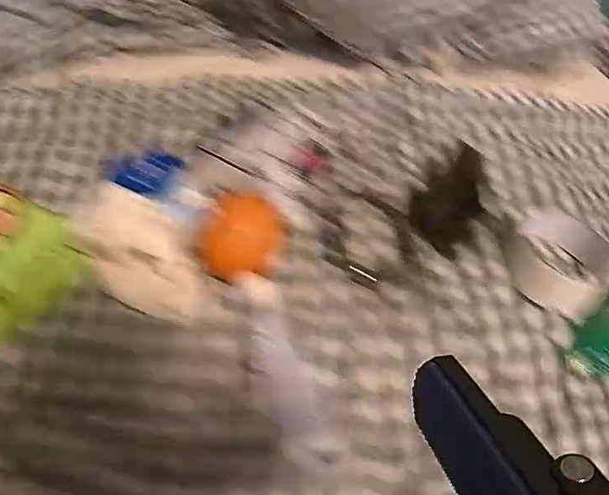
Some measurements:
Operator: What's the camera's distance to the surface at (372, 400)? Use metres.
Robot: ~0.288 metres.
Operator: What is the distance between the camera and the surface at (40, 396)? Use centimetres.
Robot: ~24.8 centimetres.
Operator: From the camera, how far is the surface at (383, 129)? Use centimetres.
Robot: ~43.4 centimetres.
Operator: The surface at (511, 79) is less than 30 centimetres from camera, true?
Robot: No.
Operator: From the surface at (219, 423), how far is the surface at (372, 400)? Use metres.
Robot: ~0.088 metres.
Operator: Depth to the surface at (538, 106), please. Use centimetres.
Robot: ~44.6 centimetres.
